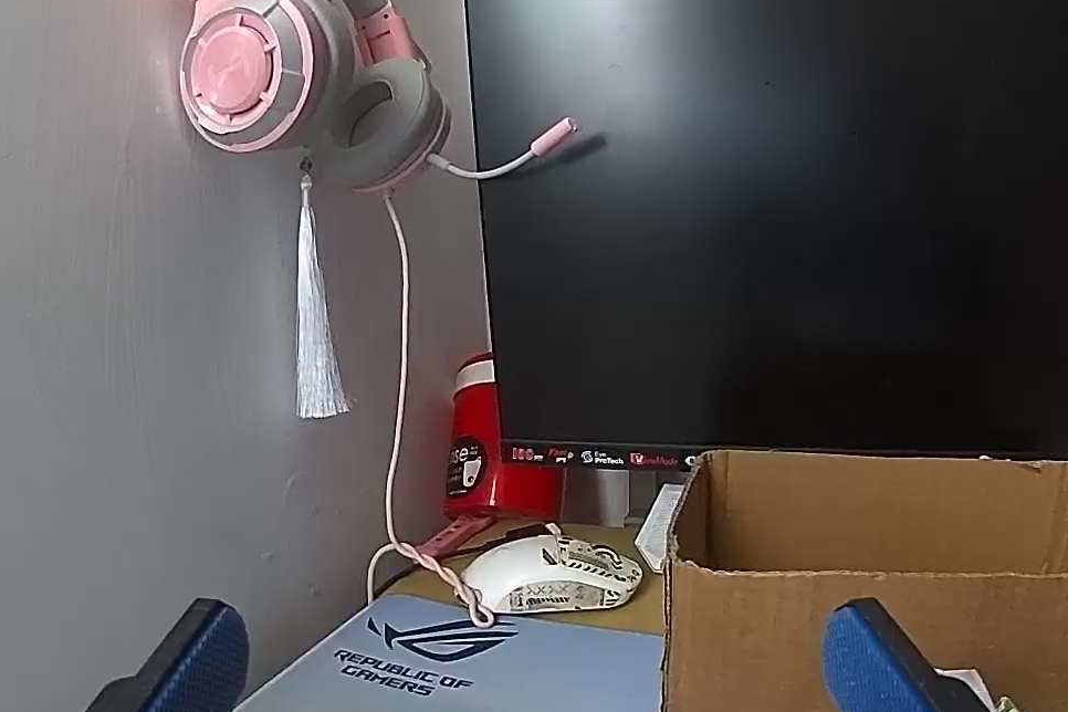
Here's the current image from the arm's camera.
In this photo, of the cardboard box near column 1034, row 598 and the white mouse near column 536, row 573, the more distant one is the white mouse.
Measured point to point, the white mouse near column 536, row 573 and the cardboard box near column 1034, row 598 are 29 cm apart.
